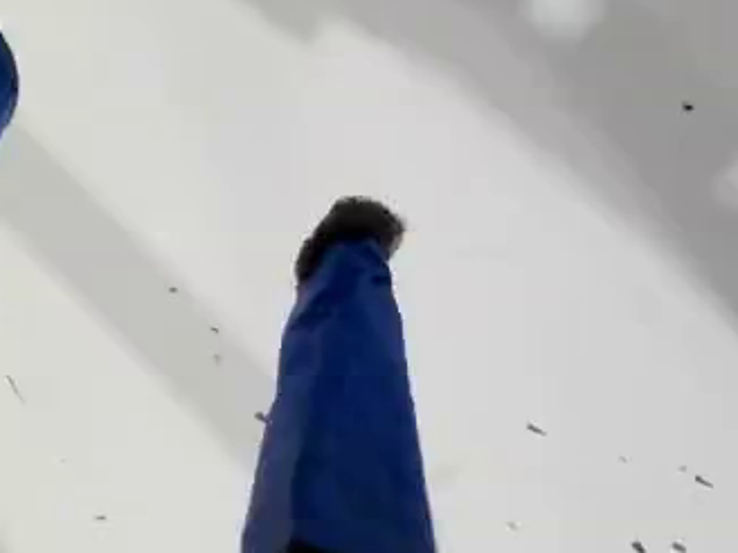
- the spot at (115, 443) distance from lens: 29.0 cm
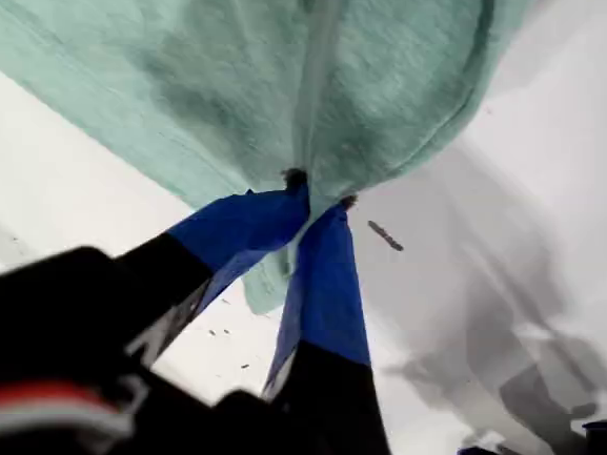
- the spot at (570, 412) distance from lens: 18.9 cm
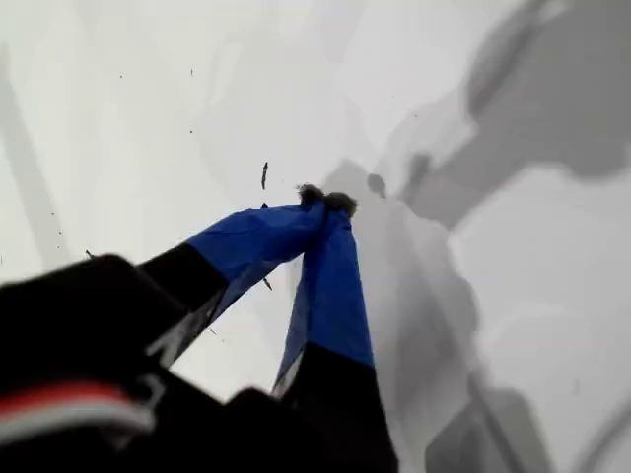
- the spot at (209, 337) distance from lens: 22.9 cm
